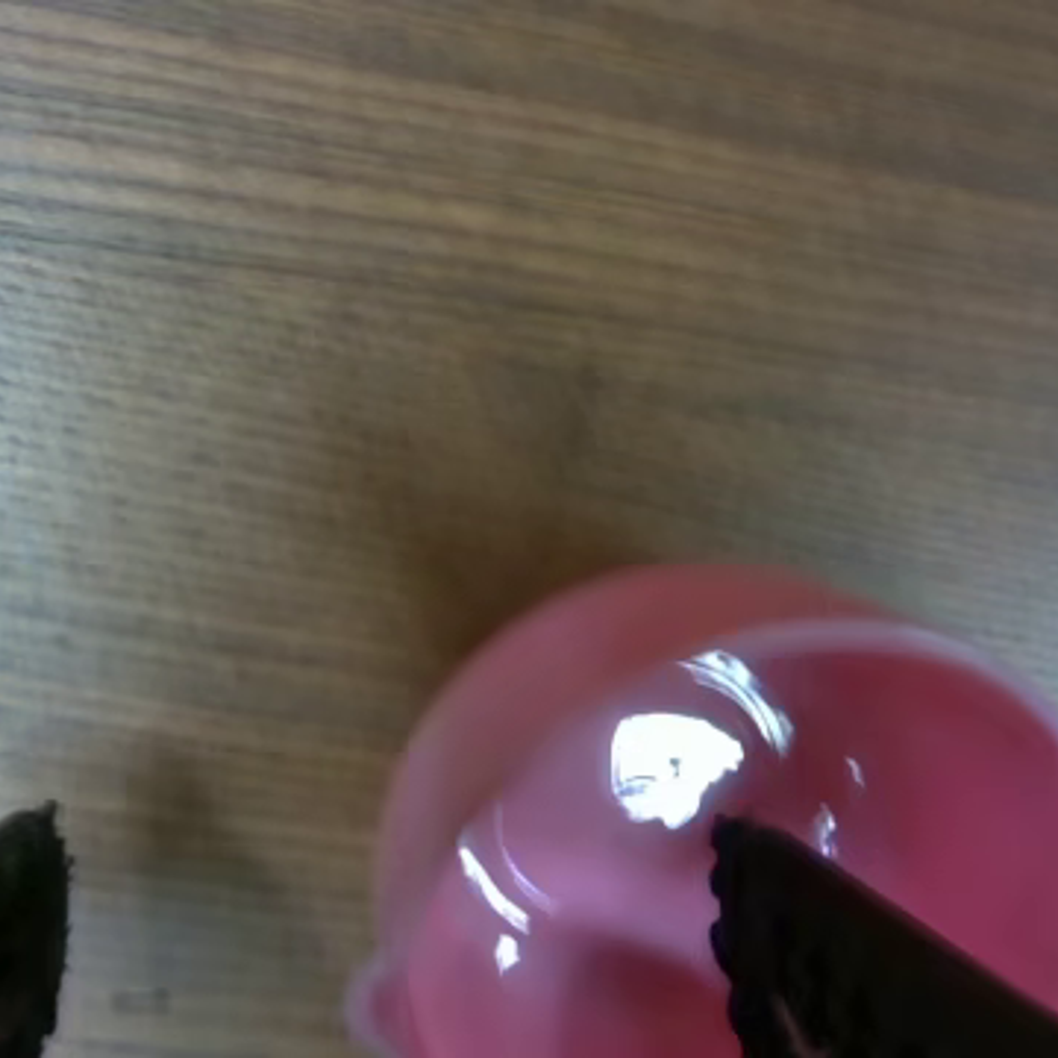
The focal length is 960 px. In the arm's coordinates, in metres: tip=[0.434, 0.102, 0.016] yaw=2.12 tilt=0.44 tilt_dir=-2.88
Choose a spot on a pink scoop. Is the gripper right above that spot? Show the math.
Pink scoop: at (697, 692)
Spot straight below the gripper: (373, 784)
Gap right in the image: about 0.037 m
Gap up in the image: about 0.015 m
Image right, in the arm's axes = (cos(yaw), sin(yaw)) = (cos(2.12), sin(2.12)) = (-0.522, 0.853)
Image up, in the arm's axes = (-sin(yaw), cos(yaw)) = (-0.853, -0.522)
Move = gap right * image right + gap up * image up = 0.037 * (-0.522, 0.853) + 0.015 * (-0.853, -0.522) = (-0.032, 0.024) m
Target = tip + move = (0.434, 0.102) + (-0.032, 0.024) = (0.402, 0.126) m
Distance to move = sqrt((-0.032)^2 + 0.024^2) = 0.040 m
Lined up (within 0.02 m)? 0.040 >= 0.02, so no
